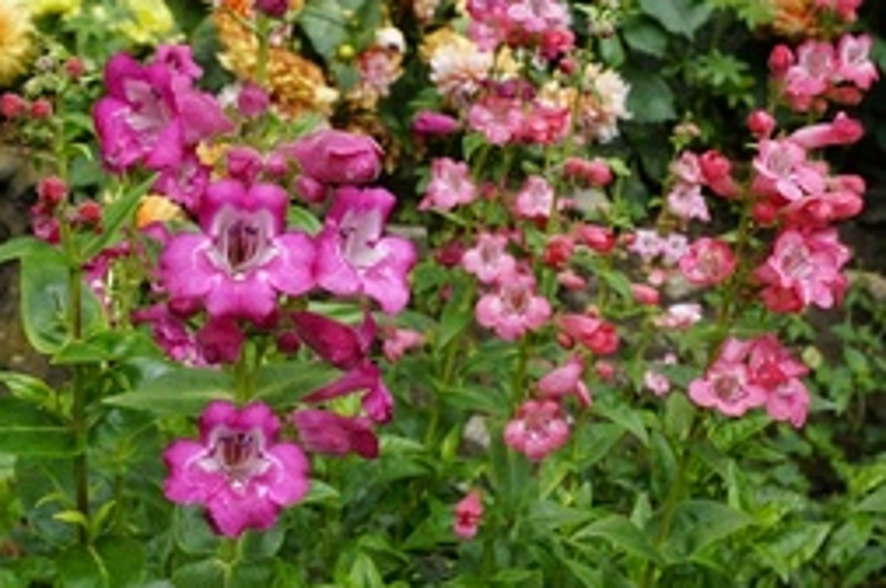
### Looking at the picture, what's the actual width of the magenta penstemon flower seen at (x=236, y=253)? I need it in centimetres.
4.4

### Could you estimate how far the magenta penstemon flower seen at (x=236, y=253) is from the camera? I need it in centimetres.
51.9

